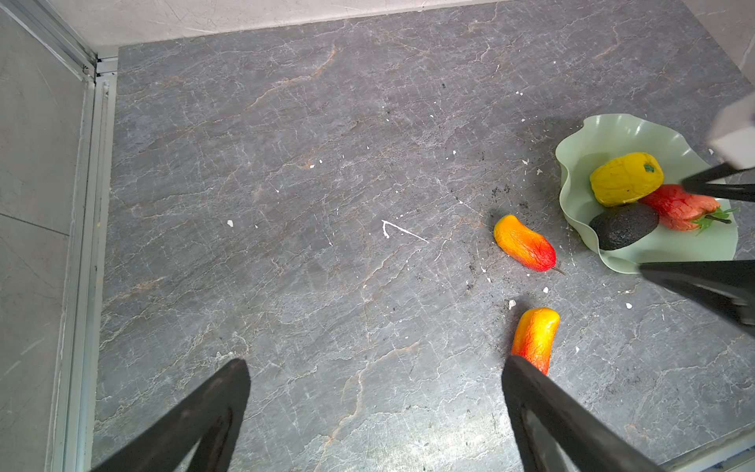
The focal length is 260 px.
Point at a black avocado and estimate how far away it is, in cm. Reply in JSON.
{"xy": [625, 223], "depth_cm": 34.5}
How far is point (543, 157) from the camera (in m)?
0.415
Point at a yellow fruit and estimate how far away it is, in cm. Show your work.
Location: (630, 177)
Edges: (618, 157), (635, 200)
Apparent span = √((635 − 618)² + (200 − 157)²) = 46 px
True span ≈ 5.7 cm
Distance = focal length × true span ÷ apparent span = 260 × 5.7 ÷ 46 = 32.2 cm
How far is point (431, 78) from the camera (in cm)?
45.1
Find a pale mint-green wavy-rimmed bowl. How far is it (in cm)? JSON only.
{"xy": [614, 135], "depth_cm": 39.1}
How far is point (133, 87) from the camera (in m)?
0.410
